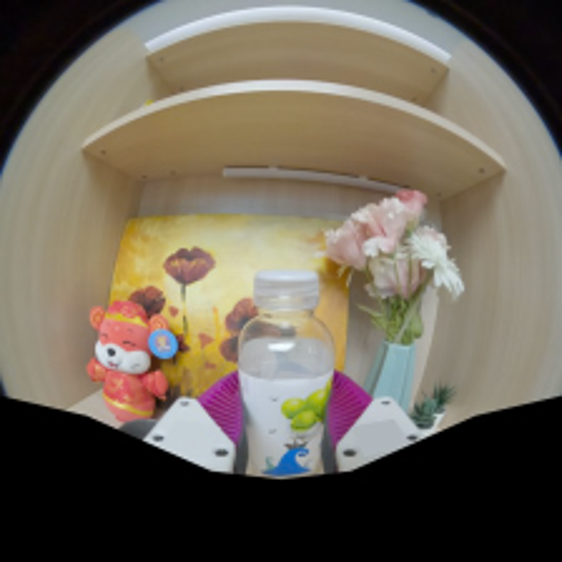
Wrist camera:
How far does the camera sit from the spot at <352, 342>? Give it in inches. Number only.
16.7
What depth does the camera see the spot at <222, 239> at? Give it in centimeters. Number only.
39.1
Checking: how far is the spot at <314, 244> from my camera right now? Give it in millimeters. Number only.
378
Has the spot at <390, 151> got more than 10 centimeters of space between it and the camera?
yep
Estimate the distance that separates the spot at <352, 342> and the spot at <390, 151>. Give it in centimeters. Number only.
36.5
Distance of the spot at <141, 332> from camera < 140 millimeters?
nope
